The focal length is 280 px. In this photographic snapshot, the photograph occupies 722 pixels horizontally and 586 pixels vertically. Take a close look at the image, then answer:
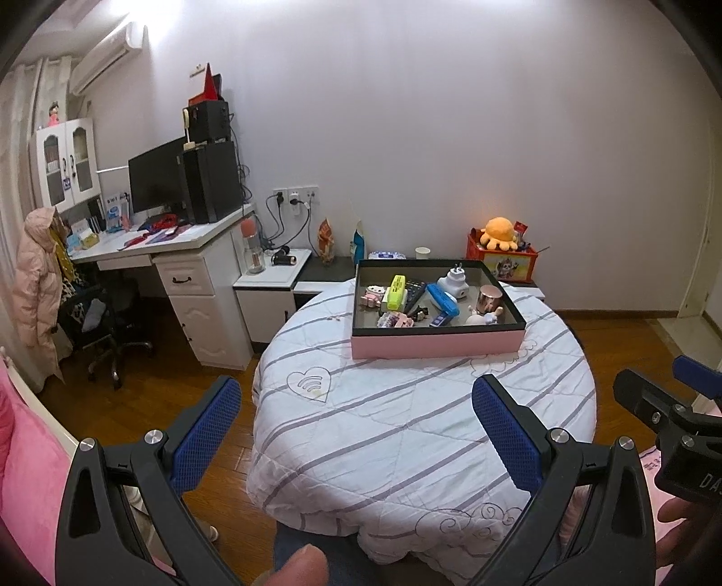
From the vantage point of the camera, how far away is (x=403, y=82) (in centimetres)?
100.3

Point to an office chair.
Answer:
(108, 325)

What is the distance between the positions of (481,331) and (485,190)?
1.134m

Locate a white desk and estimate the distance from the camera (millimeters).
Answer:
(181,244), 966 millimeters

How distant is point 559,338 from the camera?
0.420m

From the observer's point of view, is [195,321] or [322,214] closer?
[195,321]

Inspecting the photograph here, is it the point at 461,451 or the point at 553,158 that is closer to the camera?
the point at 461,451

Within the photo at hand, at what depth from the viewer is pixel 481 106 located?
1009 millimetres

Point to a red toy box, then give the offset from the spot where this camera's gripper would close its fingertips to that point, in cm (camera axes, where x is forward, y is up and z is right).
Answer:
(503, 259), offset (103.9, 20.8, 70.4)

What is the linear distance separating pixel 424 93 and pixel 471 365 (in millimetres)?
1241

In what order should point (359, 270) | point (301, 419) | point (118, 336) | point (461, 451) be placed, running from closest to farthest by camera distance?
point (461, 451), point (301, 419), point (359, 270), point (118, 336)

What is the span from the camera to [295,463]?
288 millimetres

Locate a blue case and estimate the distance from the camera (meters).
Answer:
(443, 301), 0.483 meters

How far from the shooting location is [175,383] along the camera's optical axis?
4.121 ft

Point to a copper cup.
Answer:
(490, 299)

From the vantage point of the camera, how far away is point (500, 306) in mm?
473

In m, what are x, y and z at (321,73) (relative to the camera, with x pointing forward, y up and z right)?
(1.010, 1.072, -0.155)

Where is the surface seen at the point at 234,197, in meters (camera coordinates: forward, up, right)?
(1.257, 0.503, -0.608)

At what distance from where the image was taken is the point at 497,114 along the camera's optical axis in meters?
1.011

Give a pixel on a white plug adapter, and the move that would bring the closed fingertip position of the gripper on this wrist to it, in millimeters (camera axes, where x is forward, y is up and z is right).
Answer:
(459, 281), offset (400, 66, 211)

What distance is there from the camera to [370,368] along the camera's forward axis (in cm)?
40.8

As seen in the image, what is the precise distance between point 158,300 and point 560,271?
3006 mm

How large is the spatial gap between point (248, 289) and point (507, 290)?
108.3 cm
